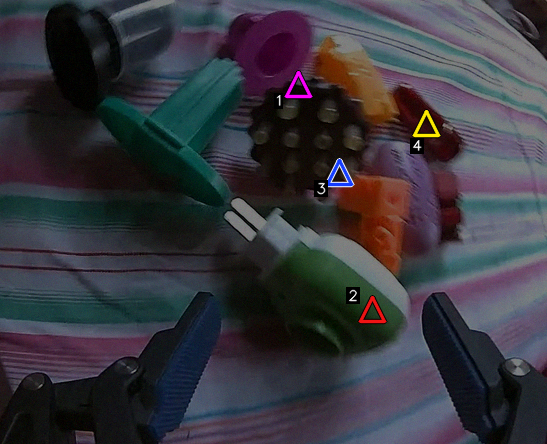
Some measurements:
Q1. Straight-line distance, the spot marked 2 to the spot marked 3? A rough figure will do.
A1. 3 inches

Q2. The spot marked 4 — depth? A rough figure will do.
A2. 9 inches

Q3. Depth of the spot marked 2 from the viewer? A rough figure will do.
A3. 5 inches

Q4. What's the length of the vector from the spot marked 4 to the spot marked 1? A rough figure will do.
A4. 5 inches

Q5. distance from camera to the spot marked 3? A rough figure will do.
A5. 7 inches

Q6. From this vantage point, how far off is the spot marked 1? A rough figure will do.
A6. 6 inches

